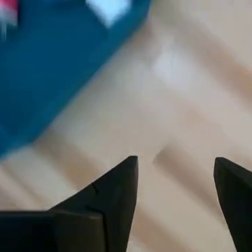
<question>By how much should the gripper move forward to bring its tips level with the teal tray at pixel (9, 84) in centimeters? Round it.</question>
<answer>19</answer>
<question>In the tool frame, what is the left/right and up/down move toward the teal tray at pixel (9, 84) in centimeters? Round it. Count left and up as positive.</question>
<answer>[19, 1]</answer>
